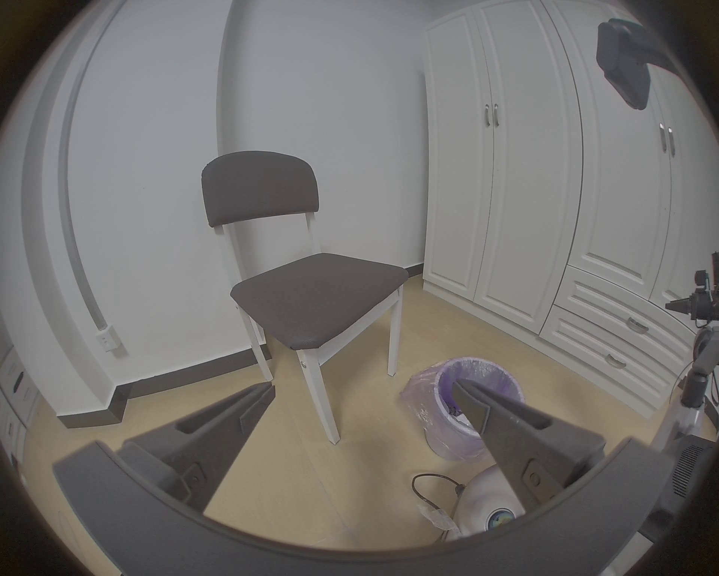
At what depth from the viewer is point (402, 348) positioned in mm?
847

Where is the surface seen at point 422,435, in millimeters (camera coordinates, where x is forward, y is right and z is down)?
(493, 198, 447)

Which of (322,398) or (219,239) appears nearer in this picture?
(322,398)

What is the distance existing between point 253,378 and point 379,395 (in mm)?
509

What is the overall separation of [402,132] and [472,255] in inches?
35.00

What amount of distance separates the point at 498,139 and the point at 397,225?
2.583 ft

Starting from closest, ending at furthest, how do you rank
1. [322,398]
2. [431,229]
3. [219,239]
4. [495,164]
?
[322,398]
[219,239]
[495,164]
[431,229]

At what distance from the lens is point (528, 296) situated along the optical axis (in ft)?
2.348

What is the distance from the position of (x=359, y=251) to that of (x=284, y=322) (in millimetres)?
919

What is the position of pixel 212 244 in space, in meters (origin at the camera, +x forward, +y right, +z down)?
(0.542, -0.483, -0.149)

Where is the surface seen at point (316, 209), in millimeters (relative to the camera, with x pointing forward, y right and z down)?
(672, -151, -294)

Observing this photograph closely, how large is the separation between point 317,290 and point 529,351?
1013 mm

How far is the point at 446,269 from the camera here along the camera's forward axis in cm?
110.5

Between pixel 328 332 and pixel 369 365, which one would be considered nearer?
pixel 328 332

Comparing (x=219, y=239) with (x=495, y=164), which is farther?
(x=495, y=164)

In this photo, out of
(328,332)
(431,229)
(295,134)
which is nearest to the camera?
(328,332)

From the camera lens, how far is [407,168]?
1134 millimetres

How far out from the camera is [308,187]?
0.613m

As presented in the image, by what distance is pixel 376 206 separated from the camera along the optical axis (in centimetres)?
113.0

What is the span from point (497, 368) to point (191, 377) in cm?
110.0

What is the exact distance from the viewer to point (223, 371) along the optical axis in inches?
27.20

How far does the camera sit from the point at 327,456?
1.476 feet

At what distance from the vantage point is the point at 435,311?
3.588 ft
